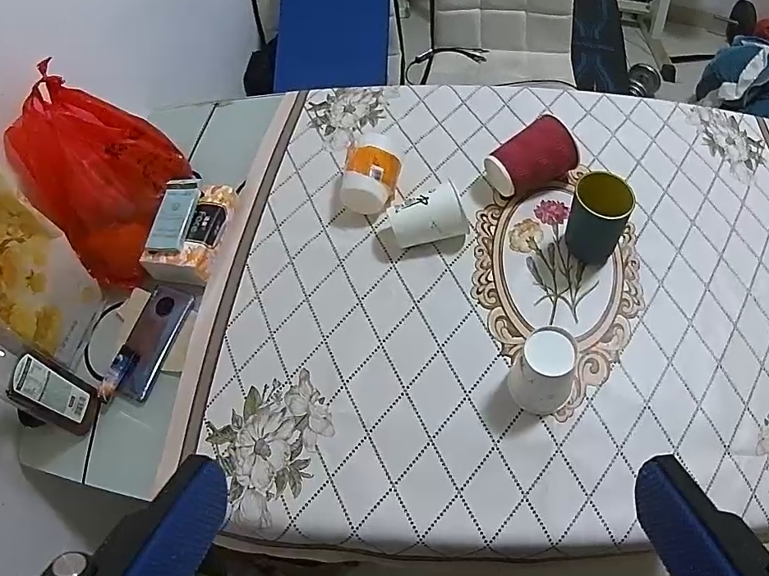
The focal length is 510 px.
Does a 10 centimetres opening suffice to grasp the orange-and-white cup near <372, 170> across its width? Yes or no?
Yes.
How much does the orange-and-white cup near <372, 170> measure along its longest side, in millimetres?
111
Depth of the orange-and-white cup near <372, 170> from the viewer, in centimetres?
61.7
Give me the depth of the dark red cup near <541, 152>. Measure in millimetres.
615
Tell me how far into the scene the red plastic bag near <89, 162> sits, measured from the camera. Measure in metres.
0.536
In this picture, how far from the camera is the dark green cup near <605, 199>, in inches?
21.9
